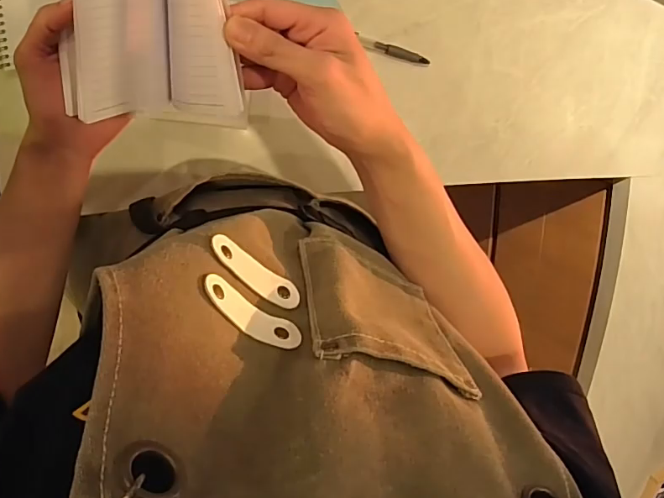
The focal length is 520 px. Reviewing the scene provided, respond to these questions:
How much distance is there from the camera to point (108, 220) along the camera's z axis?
474 millimetres

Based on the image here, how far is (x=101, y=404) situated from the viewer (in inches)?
6.88

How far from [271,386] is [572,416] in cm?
24.3

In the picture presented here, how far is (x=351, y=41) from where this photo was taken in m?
0.31

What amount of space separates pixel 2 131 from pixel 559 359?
3.236 feet

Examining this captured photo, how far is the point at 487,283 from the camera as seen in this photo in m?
0.40

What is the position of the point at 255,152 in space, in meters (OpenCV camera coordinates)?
(-0.075, -0.097, 0.511)

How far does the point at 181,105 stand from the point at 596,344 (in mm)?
803

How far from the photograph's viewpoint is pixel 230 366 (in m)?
0.24

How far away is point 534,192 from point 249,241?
0.94m

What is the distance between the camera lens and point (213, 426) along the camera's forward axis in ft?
0.68

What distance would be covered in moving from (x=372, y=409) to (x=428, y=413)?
0.03 m

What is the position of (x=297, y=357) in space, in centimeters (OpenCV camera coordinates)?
(-1.7, 5.6, 26.4)

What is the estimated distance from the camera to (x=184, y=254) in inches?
10.23

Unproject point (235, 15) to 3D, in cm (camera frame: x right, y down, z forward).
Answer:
(-5.2, -14.2, 28.9)

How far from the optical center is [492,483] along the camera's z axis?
22.4cm

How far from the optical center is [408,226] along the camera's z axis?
374mm
